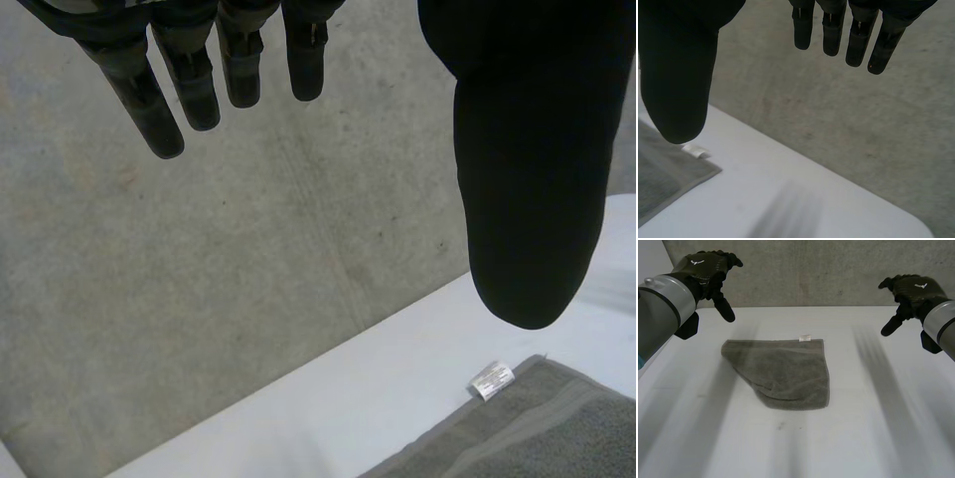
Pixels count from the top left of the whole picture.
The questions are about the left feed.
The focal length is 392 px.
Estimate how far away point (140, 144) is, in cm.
58.2
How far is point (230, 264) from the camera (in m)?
0.643
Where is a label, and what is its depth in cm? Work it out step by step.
Pixel: (492, 378)
Opposite edges: (482, 369), (499, 390)
Size in the image = √((499 - 482)² + (390 - 369)²) = 27 px
Physical size ≈ 3.2 cm
Depth = focal length · physical size / size in the image = 392 · 3.2 / 27 = 46.5 cm
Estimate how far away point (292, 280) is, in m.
0.679
